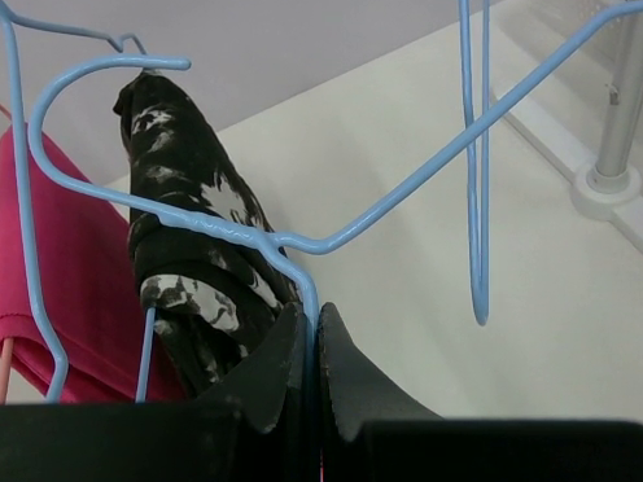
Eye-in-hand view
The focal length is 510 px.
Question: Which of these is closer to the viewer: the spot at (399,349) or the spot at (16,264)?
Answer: the spot at (16,264)

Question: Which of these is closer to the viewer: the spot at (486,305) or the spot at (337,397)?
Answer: the spot at (337,397)

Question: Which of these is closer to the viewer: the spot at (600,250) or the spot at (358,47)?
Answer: the spot at (600,250)

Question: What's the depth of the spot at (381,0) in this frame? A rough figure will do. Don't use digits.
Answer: six hundred sixty-seven millimetres

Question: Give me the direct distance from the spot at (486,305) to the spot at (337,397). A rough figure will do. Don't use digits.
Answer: four hundred sixteen millimetres

